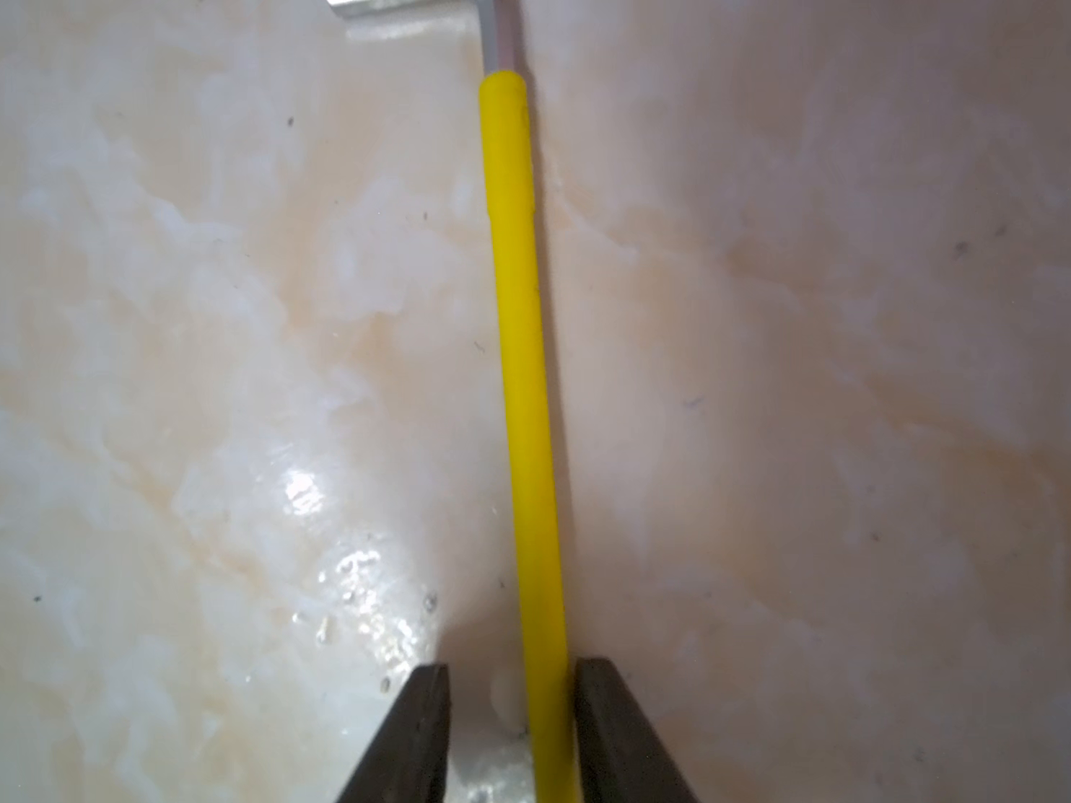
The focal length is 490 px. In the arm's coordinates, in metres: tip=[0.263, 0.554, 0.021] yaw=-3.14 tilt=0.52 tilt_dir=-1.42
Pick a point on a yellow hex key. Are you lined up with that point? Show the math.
Yellow hex key: pixel (518, 336)
Spot straight below the gripper: (505, 702)
Offset right in the picture ≈ 0.003 m
Offset up in the picture ≈ 0.067 m
Picture right, in the arm's axes = (cos(yaw), sin(yaw)) = (cos(-3.14), sin(-3.14)) = (-1.000, -0.002)
Picture up, in the arm's axes = (-sin(yaw), cos(yaw)) = (0.002, -1.000)
Move = offset right × picture right + offset up × picture up = 0.003 × (-1.000, -0.002) + 0.067 × (0.002, -1.000) = (-0.003, -0.067) m
Target = tip + move = (0.263, 0.554) + (-0.003, -0.067) = (0.260, 0.487) m
Distance to move = √((-0.003)² + (-0.067)²) = 0.067 m
Lined up (within 0.02 m)? 0.067 ≥ 0.02, so no
